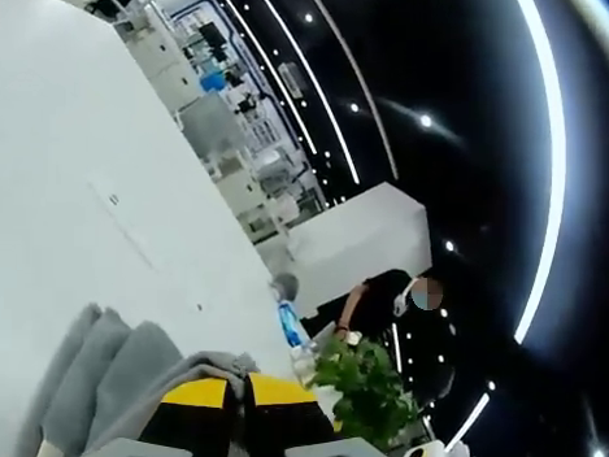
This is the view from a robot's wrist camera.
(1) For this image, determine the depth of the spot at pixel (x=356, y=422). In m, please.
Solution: 0.555 m from the camera.
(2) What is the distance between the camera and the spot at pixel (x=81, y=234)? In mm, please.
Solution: Somewhere near 202 mm.
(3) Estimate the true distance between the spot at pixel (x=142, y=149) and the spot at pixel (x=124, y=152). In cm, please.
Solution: Just about 8.3 cm.
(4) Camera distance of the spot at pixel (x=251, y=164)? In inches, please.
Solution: 123.7 in or so.
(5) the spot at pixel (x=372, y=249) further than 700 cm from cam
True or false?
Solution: False
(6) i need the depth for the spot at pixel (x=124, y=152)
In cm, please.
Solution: 36.0 cm from the camera.
